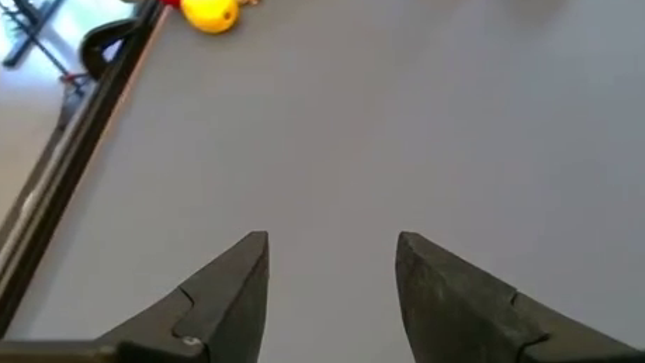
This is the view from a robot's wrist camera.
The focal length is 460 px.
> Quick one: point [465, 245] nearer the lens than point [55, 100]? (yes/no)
yes
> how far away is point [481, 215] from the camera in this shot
294 mm
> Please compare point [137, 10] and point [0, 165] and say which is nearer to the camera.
point [137, 10]
